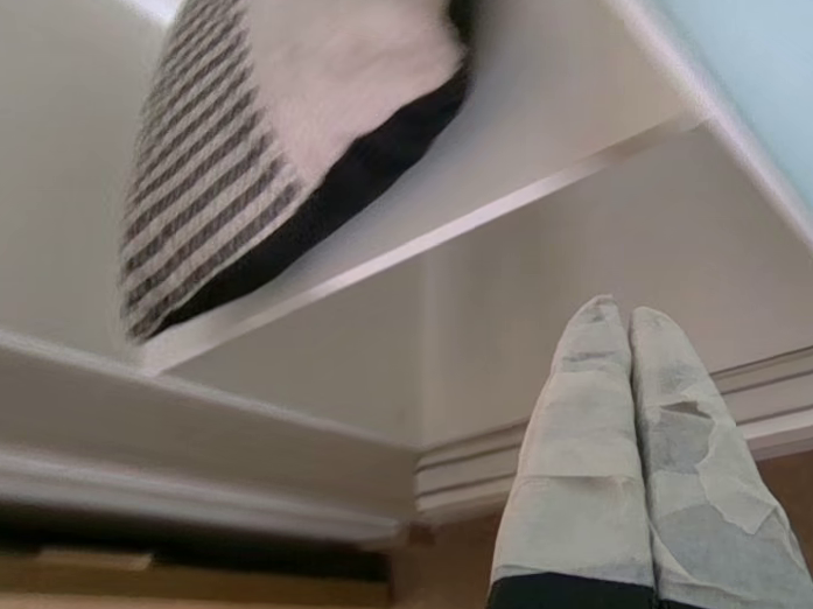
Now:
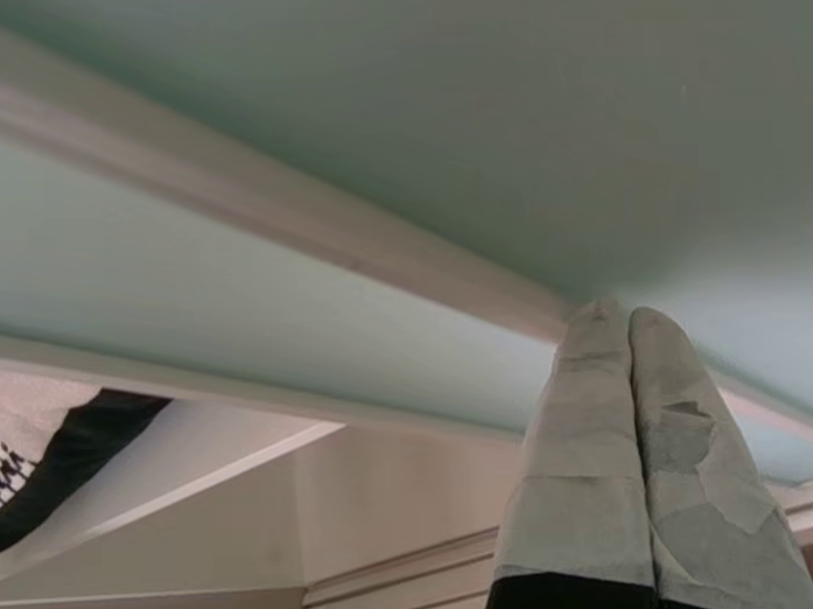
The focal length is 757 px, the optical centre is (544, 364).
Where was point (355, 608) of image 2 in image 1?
[468, 469]
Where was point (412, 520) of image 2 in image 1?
[532, 393]
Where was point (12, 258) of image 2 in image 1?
out of view
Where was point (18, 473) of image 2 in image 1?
[296, 197]
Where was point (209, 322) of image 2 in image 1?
out of view
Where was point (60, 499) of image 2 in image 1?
[309, 242]
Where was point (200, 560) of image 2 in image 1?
[342, 400]
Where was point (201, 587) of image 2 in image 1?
[341, 423]
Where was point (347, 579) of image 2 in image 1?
[463, 444]
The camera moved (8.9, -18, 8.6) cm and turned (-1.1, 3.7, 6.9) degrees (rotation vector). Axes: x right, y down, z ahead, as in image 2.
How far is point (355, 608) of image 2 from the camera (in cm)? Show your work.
Match in image 1: (468, 469)
Lens distortion: small
Corrected for the turn = (468, 469) rotated by (1.1, -3.7, -6.9) degrees = (431, 466)
Shift in y = 466 - 608 = -142 px
Pixels from centre = 466 - 364 = 102 px
Depth = (focal length × move down - pixels from centre × move ahead) / shift = (757 × (-18) - 102 × 8.6) / (-142) = (-13626 - 877.2) / (-142) = -14503.2 / (-142) = 102.1 cm
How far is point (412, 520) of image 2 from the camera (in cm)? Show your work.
Match in image 1: (532, 393)
Lens distortion: small
Corrected for the turn = (532, 393) rotated by (1.1, -3.7, -6.9) degrees = (486, 383)
Shift in y = 383 - 520 = -137 px
Pixels from centre = 383 - 364 = 19 px
Depth = (focal length × move down - pixels from centre × move ahead) / shift = (757 × (-18) - 19 × 8.6) / (-137) = (-13626 - 163.4) / (-137) = -13789.4 / (-137) = 100.7 cm
